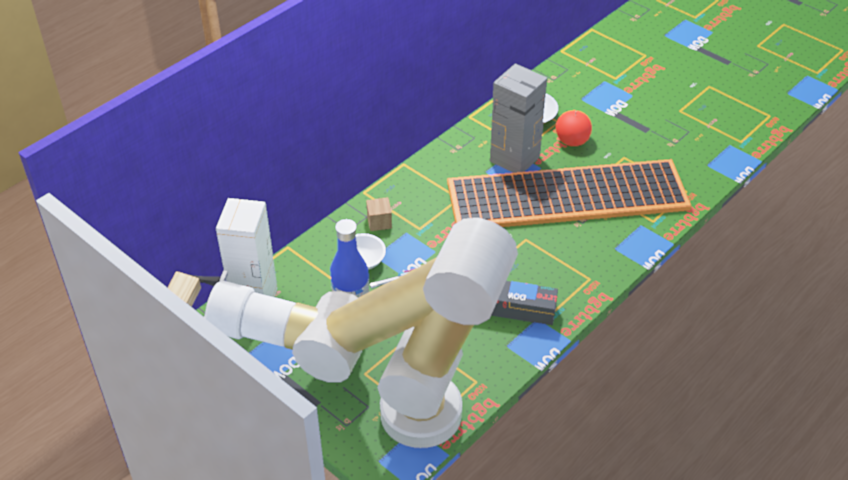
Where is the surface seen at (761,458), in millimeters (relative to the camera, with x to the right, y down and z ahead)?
(776, 502, 2572)

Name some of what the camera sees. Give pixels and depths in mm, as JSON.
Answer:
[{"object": "keyboard", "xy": [569, 194], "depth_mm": 2072}]

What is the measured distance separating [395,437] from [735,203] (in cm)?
178.0

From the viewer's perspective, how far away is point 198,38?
12.245 ft

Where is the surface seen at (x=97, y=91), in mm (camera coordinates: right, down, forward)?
(-1031, -469, 3534)

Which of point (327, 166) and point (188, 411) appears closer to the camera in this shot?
point (188, 411)

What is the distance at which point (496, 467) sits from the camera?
2.557 metres

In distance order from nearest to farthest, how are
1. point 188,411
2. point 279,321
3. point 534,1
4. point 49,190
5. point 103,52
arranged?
1. point 188,411
2. point 279,321
3. point 49,190
4. point 534,1
5. point 103,52

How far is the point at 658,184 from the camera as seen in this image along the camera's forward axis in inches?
82.29

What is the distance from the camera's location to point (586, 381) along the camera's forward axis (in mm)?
2728

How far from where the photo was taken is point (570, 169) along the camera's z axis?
2.120 meters

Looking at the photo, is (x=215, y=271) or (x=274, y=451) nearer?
(x=274, y=451)

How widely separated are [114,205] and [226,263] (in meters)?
0.400

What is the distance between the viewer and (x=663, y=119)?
88.40 inches

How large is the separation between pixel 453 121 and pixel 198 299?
0.831 m

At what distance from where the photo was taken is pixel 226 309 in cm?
171.1

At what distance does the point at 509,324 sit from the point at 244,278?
445 millimetres

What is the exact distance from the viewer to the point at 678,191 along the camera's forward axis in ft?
6.799
